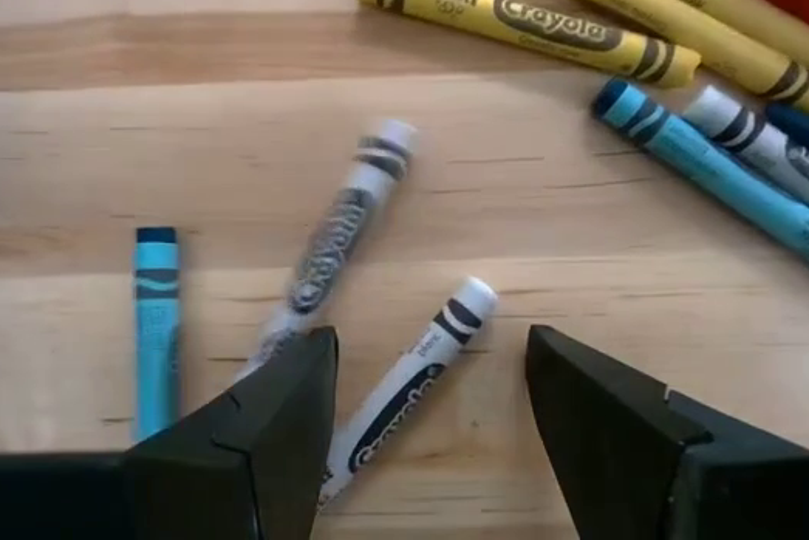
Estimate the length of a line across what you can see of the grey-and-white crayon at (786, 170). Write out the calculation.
Real span ~ 1.0 cm
Endpoints: (776, 185), (802, 147)
Apparent span = sqrt((802 - 776)**2 + (185 - 147)**2) = 46 px
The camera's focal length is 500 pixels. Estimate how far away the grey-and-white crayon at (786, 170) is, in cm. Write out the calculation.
Distance = focal length * real span / apparent span = 500 * 1.0 / 46 = 10.9 cm
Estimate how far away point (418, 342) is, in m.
0.110
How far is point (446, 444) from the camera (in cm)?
11.1
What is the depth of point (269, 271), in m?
0.115
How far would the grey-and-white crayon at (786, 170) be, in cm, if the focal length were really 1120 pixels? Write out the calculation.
Distance = focal length * real span / apparent span = 1120 * 1.0 / 46 = 24.3 cm
